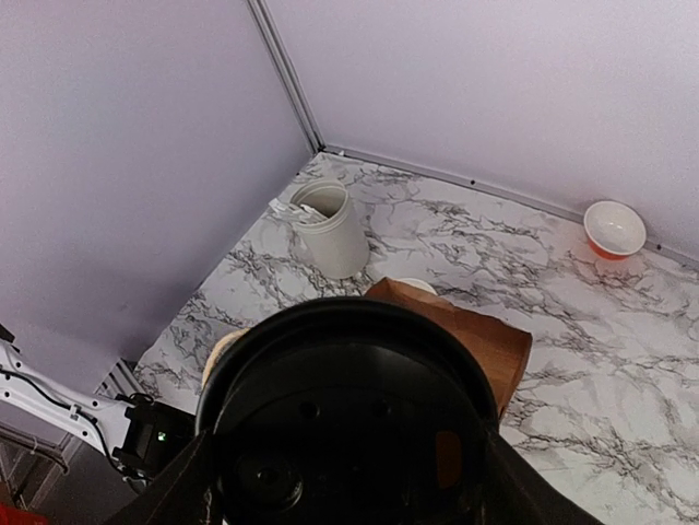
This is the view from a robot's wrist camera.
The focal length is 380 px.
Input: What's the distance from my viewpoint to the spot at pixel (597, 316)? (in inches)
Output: 19.7 inches.
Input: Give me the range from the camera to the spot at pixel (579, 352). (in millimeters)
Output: 479 millimeters.
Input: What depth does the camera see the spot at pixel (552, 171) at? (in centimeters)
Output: 60.7 centimeters.
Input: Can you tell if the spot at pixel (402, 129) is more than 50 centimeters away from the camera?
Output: Yes.
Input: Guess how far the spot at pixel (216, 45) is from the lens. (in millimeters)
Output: 675 millimeters.
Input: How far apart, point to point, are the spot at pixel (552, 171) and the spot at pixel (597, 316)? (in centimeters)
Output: 27.6 centimeters.
